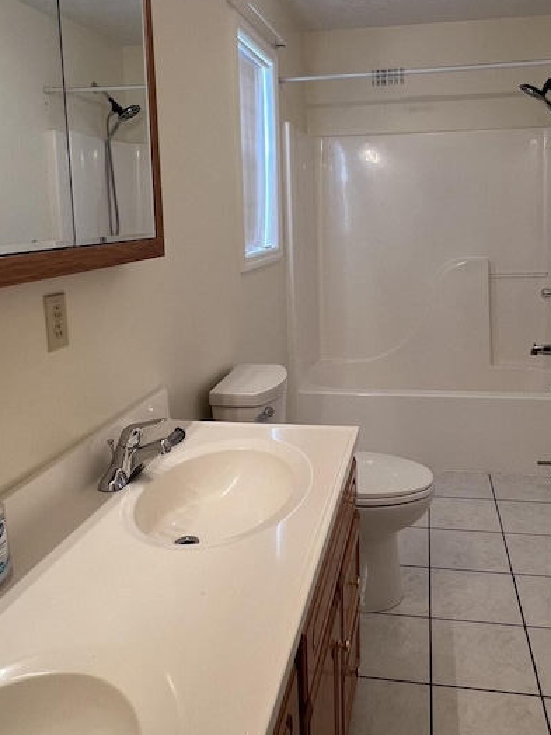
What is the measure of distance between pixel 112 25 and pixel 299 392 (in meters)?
2.20

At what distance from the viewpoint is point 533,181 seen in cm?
330

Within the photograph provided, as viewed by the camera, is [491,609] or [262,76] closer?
[491,609]

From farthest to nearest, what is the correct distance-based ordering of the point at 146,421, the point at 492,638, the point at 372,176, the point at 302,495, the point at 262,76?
the point at 372,176 → the point at 262,76 → the point at 492,638 → the point at 146,421 → the point at 302,495

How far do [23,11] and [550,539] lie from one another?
100 inches

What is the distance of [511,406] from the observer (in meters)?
3.01

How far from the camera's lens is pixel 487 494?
291 centimetres

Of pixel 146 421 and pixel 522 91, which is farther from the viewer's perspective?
pixel 522 91

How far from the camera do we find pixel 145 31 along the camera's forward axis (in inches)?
55.5

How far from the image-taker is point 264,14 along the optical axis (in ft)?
8.30

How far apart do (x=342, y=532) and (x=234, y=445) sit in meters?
0.33

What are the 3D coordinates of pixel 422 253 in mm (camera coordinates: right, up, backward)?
(902, 702, -3547)

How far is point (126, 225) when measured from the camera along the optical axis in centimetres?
139

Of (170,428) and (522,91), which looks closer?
(170,428)

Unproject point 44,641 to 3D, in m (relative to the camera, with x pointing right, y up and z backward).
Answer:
(-0.31, -0.36, -0.88)

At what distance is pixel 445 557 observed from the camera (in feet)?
7.95

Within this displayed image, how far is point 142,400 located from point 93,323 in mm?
273

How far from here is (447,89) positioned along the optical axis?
3303 mm

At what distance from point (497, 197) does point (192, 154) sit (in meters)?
2.22

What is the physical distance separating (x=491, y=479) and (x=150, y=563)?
2.41m

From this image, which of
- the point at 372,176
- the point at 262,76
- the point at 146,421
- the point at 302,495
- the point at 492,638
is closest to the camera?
the point at 302,495

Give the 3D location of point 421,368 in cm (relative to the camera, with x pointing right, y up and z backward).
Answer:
(89, 0, -362)

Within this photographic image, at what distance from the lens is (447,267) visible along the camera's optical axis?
351cm
